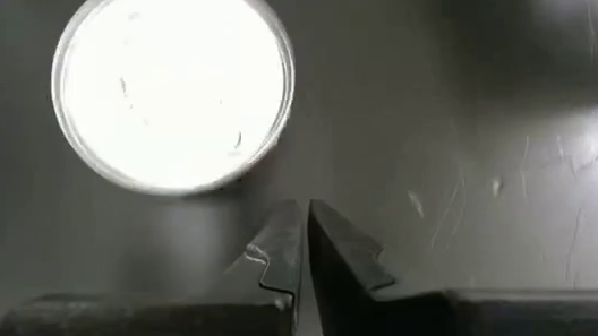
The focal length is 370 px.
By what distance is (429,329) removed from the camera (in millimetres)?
41

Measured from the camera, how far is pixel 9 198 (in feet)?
0.476

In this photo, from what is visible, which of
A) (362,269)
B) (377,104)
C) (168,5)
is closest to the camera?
(362,269)

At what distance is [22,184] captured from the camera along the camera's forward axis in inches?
5.77

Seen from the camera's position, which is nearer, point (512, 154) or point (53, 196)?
point (53, 196)

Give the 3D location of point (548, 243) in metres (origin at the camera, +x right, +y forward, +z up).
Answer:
(0.113, 0.174, -0.034)

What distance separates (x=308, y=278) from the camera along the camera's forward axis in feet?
0.512

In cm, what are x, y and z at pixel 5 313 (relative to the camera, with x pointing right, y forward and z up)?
(-11.5, 13.8, -5.7)

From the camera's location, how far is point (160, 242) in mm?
151

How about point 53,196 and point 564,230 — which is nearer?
point 53,196

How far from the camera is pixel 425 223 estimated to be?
16.8cm

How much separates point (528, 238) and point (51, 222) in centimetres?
20.8

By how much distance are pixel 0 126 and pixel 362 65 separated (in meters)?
0.165

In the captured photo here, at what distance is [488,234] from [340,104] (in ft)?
0.290

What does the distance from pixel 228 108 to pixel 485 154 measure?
0.407 ft

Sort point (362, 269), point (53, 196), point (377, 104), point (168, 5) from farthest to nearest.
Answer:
point (377, 104) → point (53, 196) → point (168, 5) → point (362, 269)

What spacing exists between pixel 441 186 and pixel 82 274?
159mm

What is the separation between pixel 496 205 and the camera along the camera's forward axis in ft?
0.572

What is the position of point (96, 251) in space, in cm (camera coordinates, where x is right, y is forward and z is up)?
(-8.3, 14.7, -3.4)

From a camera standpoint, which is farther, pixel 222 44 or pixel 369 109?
pixel 369 109

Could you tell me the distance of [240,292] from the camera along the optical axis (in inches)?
2.32

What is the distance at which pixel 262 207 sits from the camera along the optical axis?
0.522ft

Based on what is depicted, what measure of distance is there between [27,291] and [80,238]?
2.8 cm
